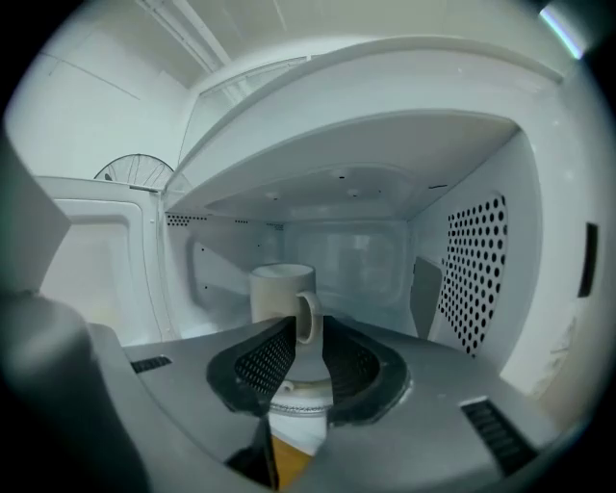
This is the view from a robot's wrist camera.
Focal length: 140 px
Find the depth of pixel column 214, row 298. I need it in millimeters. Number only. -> 218
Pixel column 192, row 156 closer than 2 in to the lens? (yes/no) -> no
